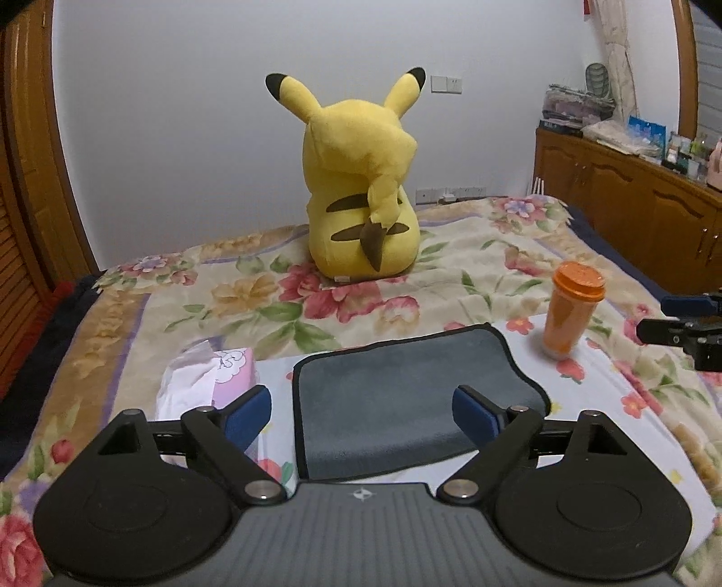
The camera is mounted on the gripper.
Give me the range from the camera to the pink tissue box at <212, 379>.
361 millimeters
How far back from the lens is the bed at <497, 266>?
716 millimeters
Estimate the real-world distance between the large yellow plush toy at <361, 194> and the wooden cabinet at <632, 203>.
1284 millimeters
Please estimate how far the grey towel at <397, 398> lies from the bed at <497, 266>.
459 millimeters
